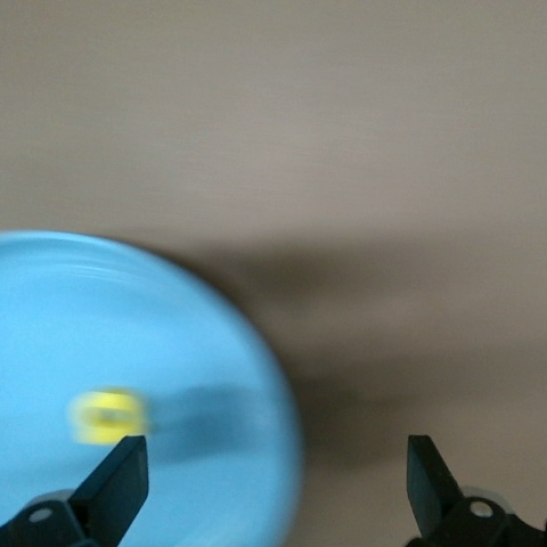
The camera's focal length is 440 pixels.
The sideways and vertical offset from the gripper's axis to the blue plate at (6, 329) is 4.9 inches left and 1.4 inches up.
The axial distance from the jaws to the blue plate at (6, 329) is 1.4 inches.
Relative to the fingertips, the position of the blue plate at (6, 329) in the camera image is higher.
